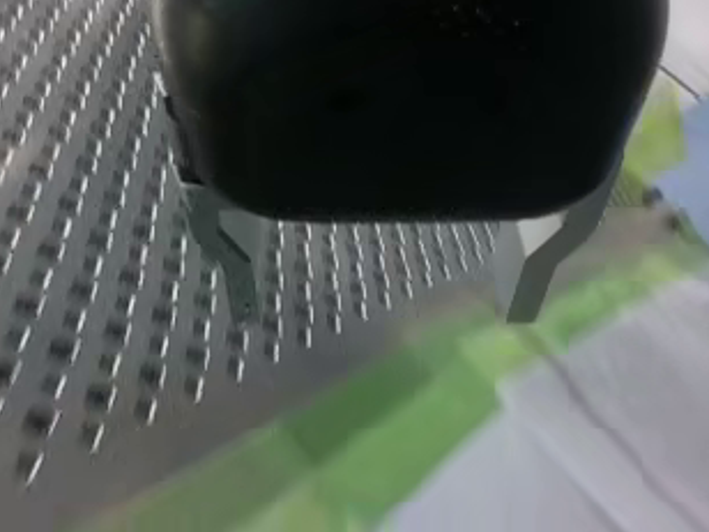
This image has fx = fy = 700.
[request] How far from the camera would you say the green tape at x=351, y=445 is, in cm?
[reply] 25 cm.
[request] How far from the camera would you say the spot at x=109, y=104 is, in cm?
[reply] 32 cm.
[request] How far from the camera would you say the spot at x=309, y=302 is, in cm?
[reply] 29 cm.
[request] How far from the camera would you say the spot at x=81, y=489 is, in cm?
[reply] 19 cm.
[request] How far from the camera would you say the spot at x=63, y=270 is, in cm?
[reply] 24 cm.
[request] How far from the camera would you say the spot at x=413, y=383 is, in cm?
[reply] 29 cm.
